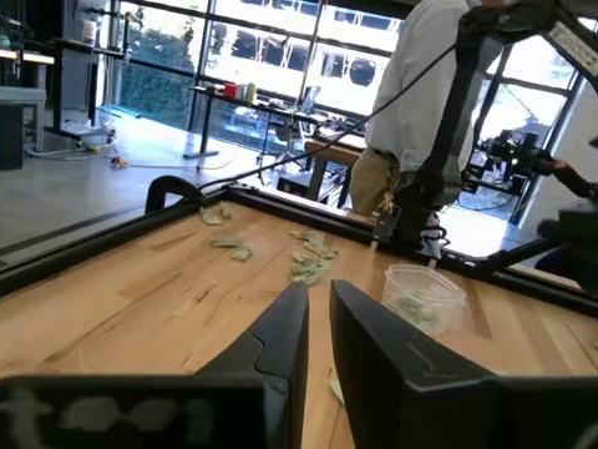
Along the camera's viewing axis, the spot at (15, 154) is 3210 millimeters out.
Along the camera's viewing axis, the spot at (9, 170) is 3197 millimeters out.
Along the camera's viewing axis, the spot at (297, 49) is 3831 millimeters out.
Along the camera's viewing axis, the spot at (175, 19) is 3989 millimeters out.
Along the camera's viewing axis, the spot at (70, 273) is 434 millimeters out.
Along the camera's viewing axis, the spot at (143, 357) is 344 millimeters out.
